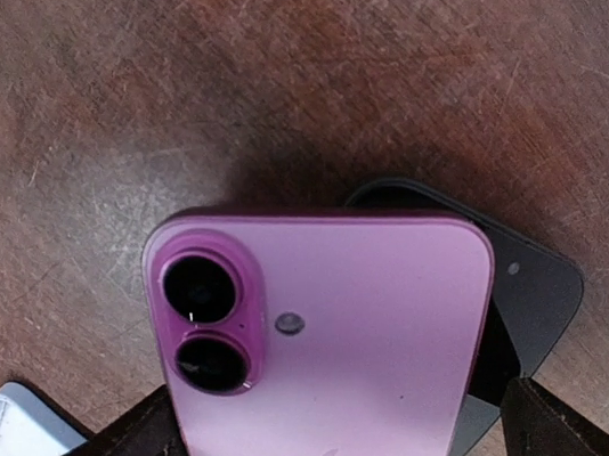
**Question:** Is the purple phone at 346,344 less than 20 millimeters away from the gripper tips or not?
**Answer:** No.

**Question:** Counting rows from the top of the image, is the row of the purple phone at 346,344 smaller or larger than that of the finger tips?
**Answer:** Smaller.

